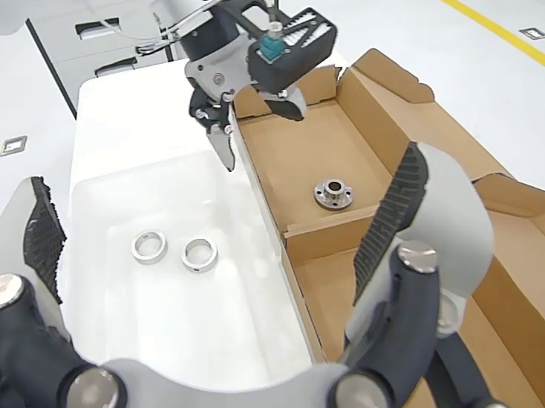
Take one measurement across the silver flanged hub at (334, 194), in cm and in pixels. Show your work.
True size ≈ 5.7 cm
Edge pixels: (314, 194), (352, 194)
Size in the image = 352 - 314 = 38 px
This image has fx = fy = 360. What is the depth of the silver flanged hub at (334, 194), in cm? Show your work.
Distance = focal length · true size / size in the image = 360 · 5.7 / 38 = 54.0 cm
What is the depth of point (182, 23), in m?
0.31
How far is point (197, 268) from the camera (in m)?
0.47
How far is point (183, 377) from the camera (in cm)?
38.5
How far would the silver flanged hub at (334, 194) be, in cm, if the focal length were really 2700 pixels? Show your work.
Distance = focal length · true size / size in the image = 2700 · 5.7 / 38 = 405.0 cm
